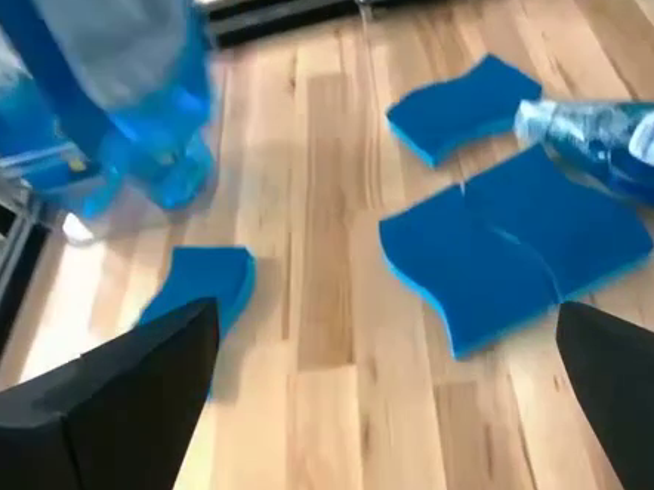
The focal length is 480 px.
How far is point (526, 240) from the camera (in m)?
0.293
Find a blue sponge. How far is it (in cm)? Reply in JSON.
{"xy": [459, 111], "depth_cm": 36.9}
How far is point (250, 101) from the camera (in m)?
0.465
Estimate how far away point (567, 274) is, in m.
0.275
